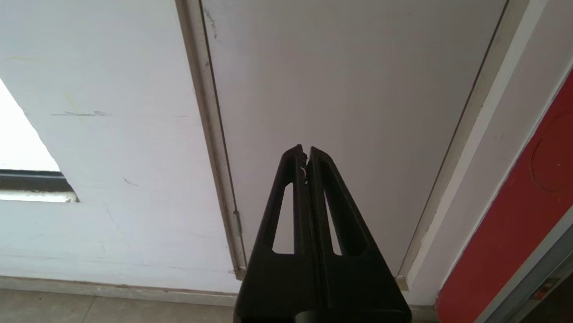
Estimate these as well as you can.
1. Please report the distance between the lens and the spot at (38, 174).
91.5 centimetres.
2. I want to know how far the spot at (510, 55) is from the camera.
56.8 centimetres.
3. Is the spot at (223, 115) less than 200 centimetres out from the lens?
Yes.
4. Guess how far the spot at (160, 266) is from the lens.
106.6 centimetres.
